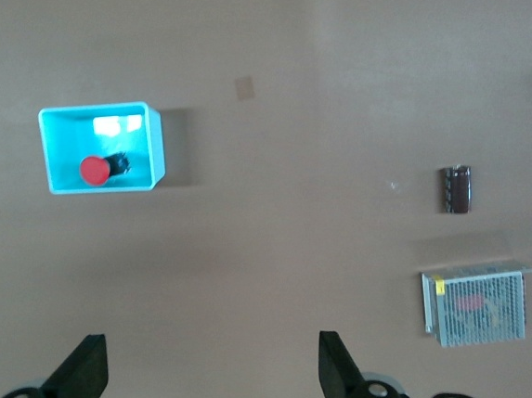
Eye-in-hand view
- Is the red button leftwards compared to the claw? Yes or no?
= yes
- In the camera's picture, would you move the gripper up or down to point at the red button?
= up
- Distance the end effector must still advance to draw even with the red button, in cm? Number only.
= 29.3
